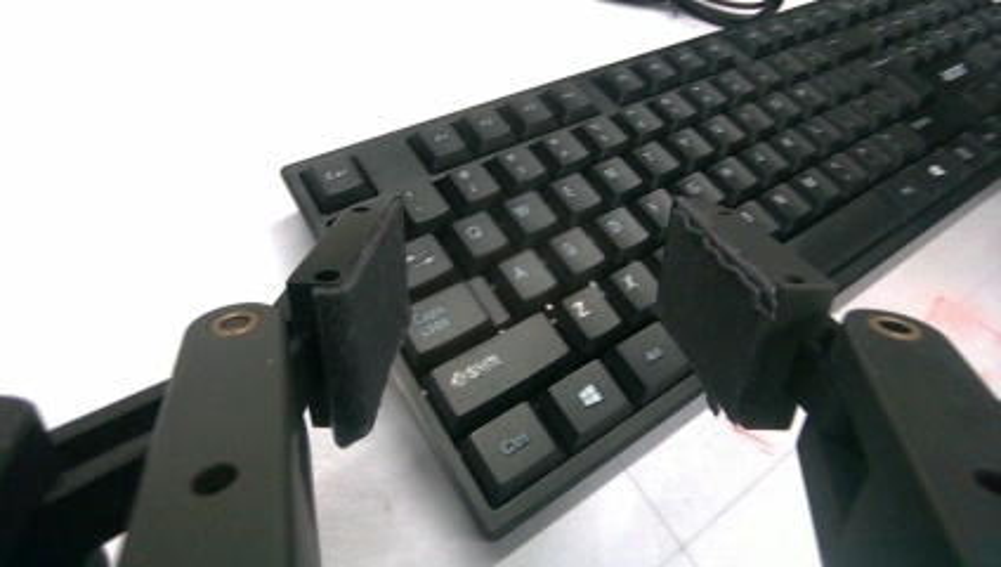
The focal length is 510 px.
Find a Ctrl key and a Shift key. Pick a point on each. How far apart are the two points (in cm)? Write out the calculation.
Ctrl key: pixel (508, 450), depth ≈ 12.4 cm
Shift key: pixel (478, 383), depth ≈ 13.1 cm
Gap in the image plane ≈ 1.7 cm
Depth gap = 13.1 - 12.4 = 0.7 cm
Distance = √(gap in the image plane² + depth gap²) = √(1.7² + 0.7²) = 1.8 cm
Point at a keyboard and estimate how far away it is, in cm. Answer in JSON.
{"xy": [810, 119], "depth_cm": 21.3}
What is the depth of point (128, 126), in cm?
18.7
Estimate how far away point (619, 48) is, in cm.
26.3
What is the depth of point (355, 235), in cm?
8.8
